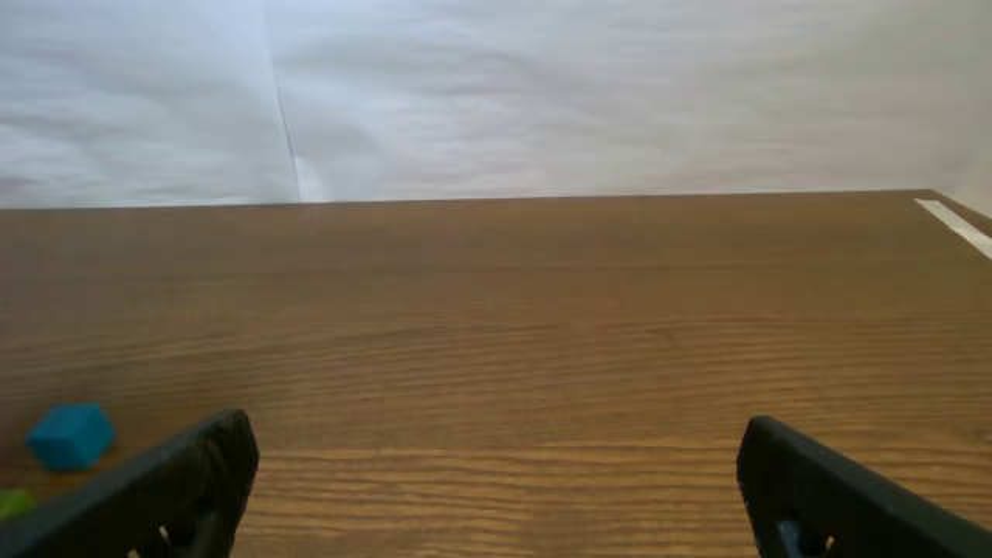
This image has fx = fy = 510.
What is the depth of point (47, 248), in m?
0.543
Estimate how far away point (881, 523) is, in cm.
6.4
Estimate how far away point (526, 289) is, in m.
0.465
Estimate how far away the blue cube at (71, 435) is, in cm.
30.3
